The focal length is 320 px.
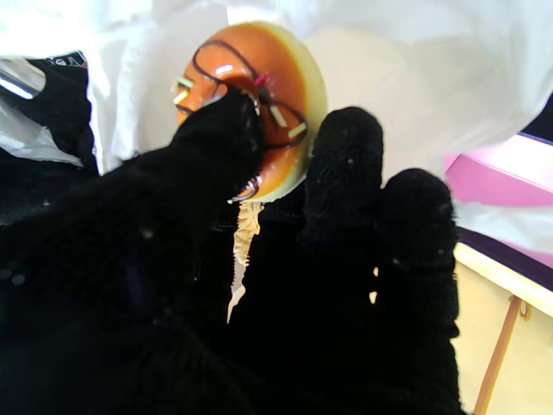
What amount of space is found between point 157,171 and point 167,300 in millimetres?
26

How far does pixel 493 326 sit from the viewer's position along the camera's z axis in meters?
0.423

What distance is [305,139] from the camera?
4.25 inches

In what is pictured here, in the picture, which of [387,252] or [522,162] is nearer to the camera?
[387,252]

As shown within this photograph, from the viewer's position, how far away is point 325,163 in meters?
0.095

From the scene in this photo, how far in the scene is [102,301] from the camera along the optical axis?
1.91 inches

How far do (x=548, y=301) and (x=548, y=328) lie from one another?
0.214ft

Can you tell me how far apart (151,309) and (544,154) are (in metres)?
0.289

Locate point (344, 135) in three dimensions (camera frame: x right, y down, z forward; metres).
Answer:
(0.019, -0.020, 0.093)

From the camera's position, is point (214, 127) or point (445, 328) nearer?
point (214, 127)

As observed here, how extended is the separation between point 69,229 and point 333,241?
0.072 m

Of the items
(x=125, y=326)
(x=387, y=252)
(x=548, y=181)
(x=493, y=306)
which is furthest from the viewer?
(x=493, y=306)

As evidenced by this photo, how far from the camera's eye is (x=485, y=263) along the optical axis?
405 mm

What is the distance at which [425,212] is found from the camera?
97 millimetres

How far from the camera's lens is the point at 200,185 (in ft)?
0.228

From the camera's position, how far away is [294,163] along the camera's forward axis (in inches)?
4.31

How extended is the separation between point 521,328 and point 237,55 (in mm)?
492

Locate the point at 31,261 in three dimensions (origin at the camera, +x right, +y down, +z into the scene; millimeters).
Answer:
(-37, 8, 44)

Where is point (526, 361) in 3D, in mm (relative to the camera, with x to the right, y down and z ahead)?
(300, 185, 403)

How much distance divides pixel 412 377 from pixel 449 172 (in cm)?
23.9

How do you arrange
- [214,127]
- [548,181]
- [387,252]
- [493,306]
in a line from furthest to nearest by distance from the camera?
[493,306], [548,181], [387,252], [214,127]

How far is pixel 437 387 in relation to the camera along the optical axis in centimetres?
9.3

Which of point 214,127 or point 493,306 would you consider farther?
point 493,306
